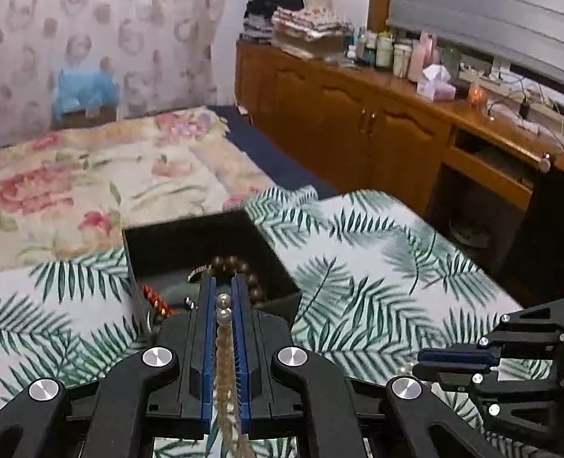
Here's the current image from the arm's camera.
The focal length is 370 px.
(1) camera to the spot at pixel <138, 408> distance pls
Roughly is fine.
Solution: 6 cm.
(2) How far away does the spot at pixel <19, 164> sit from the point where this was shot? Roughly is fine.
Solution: 102 cm.
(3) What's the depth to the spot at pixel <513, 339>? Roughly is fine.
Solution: 21 cm.
